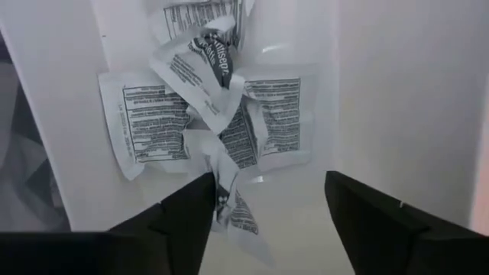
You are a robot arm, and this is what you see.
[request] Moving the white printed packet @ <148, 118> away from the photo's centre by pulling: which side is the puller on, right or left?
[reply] left
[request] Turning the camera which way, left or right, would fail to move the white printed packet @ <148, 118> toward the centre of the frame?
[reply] right
